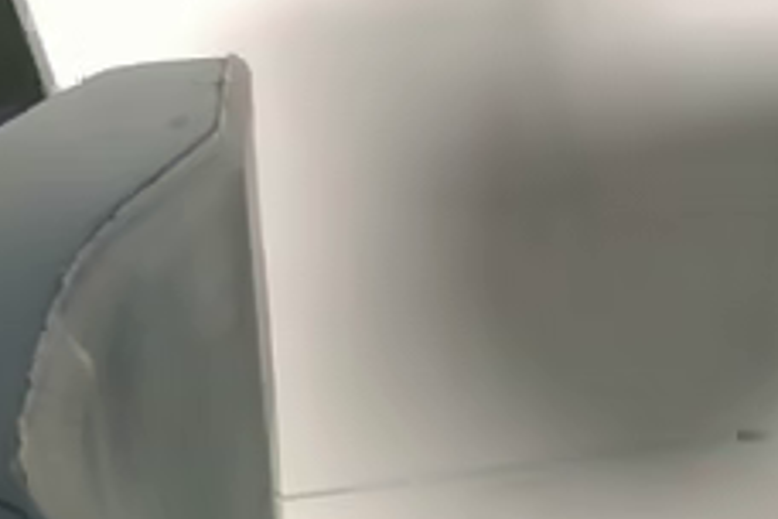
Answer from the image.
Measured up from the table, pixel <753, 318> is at 0 inches.
